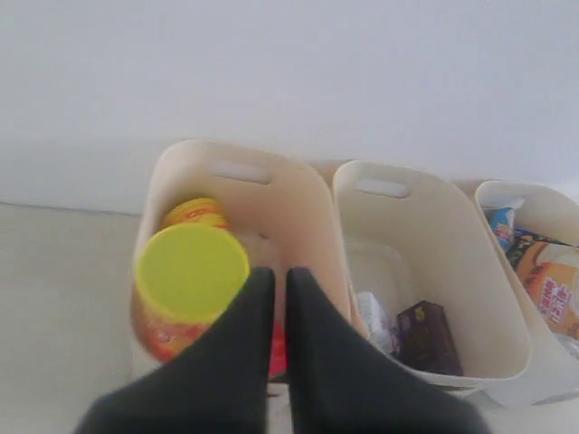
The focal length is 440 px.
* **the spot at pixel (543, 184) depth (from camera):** 59.6 cm
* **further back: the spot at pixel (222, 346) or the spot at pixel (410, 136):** The spot at pixel (410, 136)
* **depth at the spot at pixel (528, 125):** 49.6 cm
